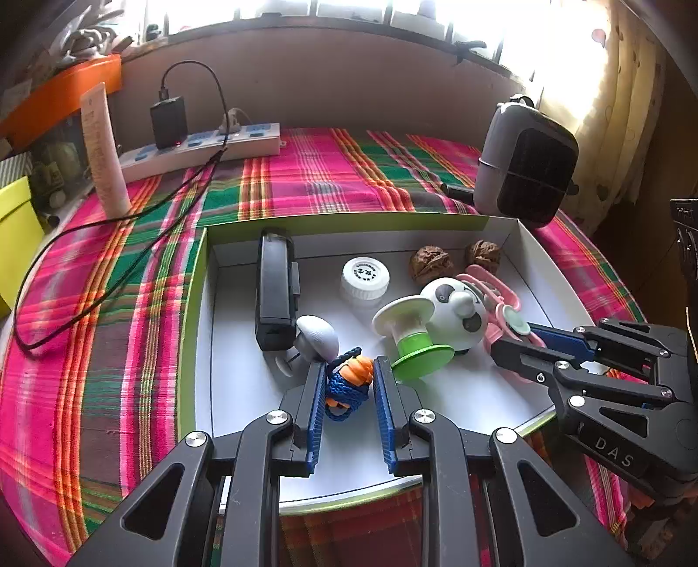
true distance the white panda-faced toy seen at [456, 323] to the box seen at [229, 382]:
12.2 centimeters
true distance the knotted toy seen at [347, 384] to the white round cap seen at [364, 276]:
6.2 centimeters
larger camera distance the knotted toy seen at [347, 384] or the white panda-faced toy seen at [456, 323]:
the white panda-faced toy
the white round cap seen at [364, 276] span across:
2.6 centimeters
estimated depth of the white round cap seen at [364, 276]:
14.7 centimeters
